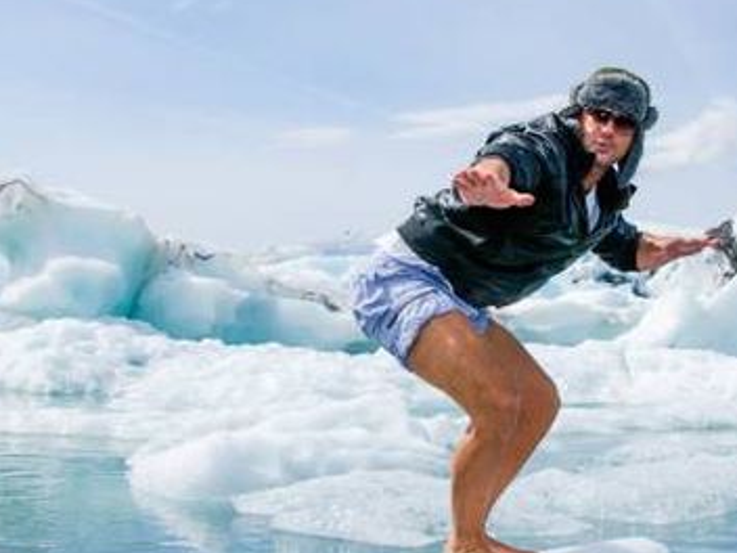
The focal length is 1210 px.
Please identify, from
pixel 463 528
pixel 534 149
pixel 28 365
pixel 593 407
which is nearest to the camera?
pixel 534 149

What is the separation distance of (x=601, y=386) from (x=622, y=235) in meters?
8.61

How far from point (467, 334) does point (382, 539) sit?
1.42 meters

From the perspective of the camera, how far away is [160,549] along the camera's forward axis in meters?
4.30

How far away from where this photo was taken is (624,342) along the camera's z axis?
1706 cm

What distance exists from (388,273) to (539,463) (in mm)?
4085

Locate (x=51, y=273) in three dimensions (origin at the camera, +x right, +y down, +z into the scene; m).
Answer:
(-4.67, -0.05, 18.58)

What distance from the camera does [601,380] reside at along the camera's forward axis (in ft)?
40.1

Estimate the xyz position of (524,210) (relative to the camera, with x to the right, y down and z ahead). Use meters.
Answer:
(0.40, -0.17, 3.07)

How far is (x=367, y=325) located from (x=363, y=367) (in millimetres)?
8657

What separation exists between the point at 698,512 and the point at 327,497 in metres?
1.52

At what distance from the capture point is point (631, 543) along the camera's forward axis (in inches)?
145

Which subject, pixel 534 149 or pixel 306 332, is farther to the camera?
pixel 306 332

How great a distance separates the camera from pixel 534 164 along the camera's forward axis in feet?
9.55

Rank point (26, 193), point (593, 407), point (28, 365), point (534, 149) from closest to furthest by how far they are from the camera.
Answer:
1. point (534, 149)
2. point (593, 407)
3. point (28, 365)
4. point (26, 193)

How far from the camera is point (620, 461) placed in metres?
7.25

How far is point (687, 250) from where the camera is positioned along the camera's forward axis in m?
3.78

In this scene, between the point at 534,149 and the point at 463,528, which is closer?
the point at 534,149

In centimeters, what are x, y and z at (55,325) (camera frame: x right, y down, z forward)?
(-357, 56, 1440)

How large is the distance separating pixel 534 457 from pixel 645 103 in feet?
15.2

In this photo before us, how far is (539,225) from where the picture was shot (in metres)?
3.10

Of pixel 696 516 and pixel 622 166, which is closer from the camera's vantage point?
pixel 622 166

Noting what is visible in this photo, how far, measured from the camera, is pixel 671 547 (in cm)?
425
